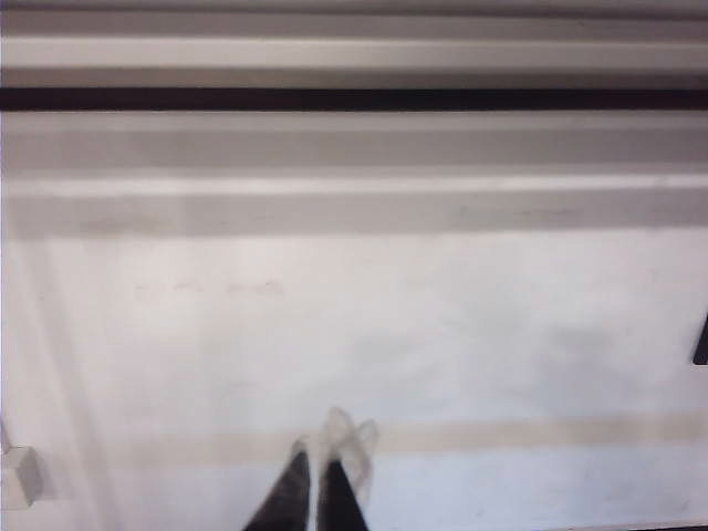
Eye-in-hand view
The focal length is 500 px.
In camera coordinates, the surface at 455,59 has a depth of 11.5 inches.
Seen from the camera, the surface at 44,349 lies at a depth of 14.4 inches.
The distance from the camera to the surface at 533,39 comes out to 11.5 inches.
